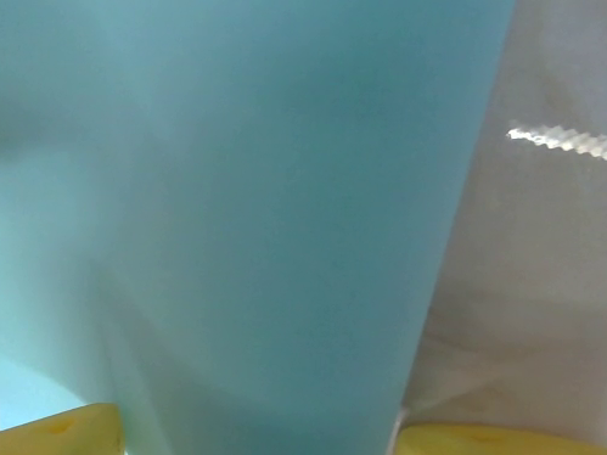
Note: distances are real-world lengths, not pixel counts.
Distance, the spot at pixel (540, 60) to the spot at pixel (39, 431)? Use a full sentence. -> In the real scene, the spot at pixel (540, 60) and the spot at pixel (39, 431) are separated by 88 mm, point to point.
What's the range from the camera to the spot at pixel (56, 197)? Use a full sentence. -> The picture puts the spot at pixel (56, 197) at a depth of 71 mm.
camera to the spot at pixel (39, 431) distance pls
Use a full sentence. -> Along the camera's viewing axis, the spot at pixel (39, 431) is 74 mm out.
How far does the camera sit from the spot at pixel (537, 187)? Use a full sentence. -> Measured from the camera, the spot at pixel (537, 187) is 60 mm away.
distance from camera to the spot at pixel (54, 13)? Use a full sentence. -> From the lens, the spot at pixel (54, 13) is about 61 mm away.
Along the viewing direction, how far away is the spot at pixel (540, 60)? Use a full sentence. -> The picture puts the spot at pixel (540, 60) at a depth of 54 mm.
